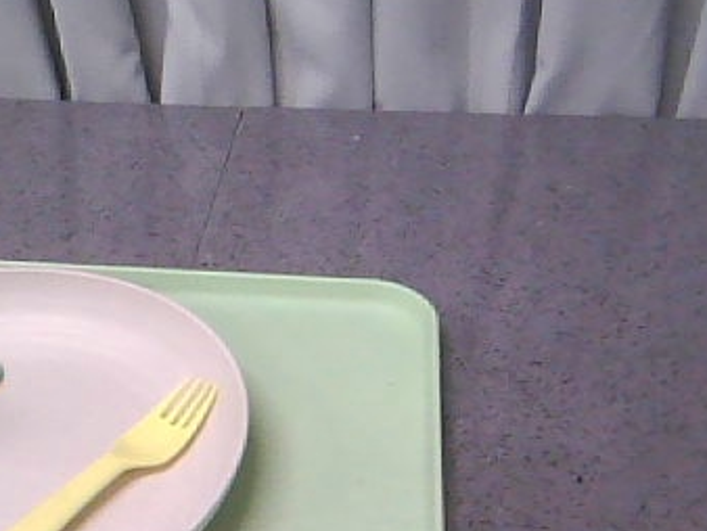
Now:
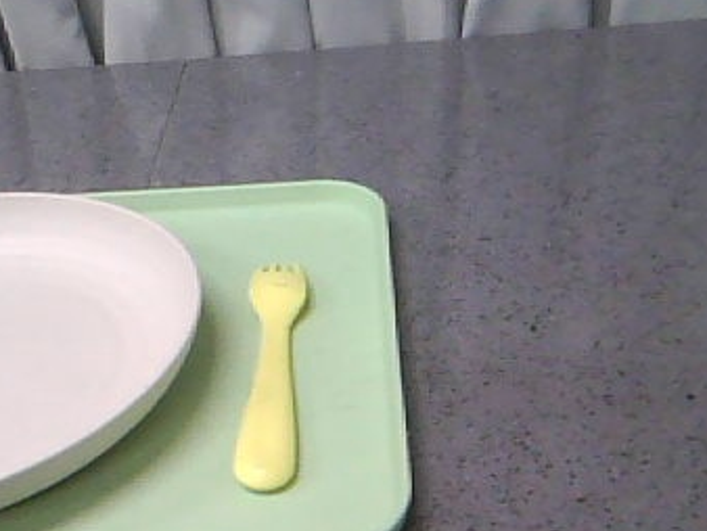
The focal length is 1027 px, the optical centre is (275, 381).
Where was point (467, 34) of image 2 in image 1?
[531, 111]
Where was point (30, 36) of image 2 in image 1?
[88, 68]
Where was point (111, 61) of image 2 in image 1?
[167, 100]
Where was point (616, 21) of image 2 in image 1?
[684, 114]
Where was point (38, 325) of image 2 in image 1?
[78, 418]
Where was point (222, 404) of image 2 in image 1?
out of view
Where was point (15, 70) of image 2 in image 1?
[69, 99]
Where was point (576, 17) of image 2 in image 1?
[643, 105]
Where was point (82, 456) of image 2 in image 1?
out of view
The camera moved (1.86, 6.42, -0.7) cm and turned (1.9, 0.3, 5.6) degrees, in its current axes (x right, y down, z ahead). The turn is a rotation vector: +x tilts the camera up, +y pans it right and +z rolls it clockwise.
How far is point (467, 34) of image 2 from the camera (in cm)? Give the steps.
In image 1: (531, 111)
Lens distortion: small
Corrected for the turn = (531, 111) rotated by (-1.9, -0.3, -5.6) degrees = (498, 124)
Shift in y = 124 − 34 = 90 px
Pixels from centre = 124 − 381 = -257 px
Depth = (focal length × move down − pixels from centre × move ahead) ÷ shift = (1027 × 6.42 − (-257) × (-0.7)) ÷ 90 = (6593.34 − 179.9) ÷ 90 = 6413.44 ÷ 90 = 71.3 cm
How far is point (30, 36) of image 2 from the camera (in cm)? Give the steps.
In image 1: (88, 68)
Lens distortion: small
Corrected for the turn = (88, 68) rotated by (-1.9, -0.3, -5.6) degrees = (56, 124)
Shift in y = 124 − 36 = 88 px
Pixels from centre = 124 − 381 = -257 px
Depth = (focal length × move down − pixels from centre × move ahead) ÷ shift = (1027 × 6.42 − (-257) × (-0.7)) ÷ 88 = (6593.34 − 179.9) ÷ 88 = 6413.44 ÷ 88 = 72.9 cm
